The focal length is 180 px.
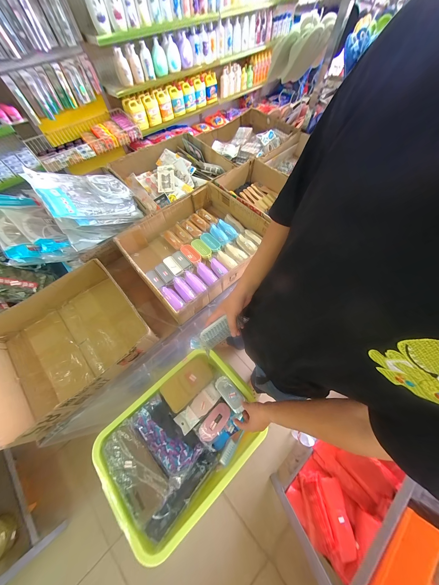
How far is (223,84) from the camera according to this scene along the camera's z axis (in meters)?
1.935

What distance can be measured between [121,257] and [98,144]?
53.57 inches

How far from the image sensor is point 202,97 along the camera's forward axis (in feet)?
6.375

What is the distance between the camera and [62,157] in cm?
151.7

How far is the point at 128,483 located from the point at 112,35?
2.752 metres

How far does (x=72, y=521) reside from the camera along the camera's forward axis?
44.77 inches

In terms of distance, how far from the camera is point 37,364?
2.252ft

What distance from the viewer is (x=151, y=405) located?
64.1 cm

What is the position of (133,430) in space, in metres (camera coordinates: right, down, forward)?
(-0.282, 0.452, 0.604)

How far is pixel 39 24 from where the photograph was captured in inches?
50.96

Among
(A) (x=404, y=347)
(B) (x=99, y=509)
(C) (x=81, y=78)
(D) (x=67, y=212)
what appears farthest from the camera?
(C) (x=81, y=78)

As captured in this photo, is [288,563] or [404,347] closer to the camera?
[404,347]

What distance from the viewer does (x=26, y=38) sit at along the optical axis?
123.4cm

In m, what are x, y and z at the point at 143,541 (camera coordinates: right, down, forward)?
(-0.201, 0.662, 0.492)

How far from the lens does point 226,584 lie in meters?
1.003

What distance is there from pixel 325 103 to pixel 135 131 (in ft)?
4.967

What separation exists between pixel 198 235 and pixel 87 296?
583mm

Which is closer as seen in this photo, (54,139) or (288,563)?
(288,563)

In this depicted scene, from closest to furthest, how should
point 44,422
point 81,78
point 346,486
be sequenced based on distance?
point 44,422, point 346,486, point 81,78

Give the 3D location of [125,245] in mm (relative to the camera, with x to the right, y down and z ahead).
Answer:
(-433, -216, 851)

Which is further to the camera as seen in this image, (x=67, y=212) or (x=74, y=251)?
(x=74, y=251)

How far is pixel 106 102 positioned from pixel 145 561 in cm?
271.0

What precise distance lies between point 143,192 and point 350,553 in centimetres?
190.9
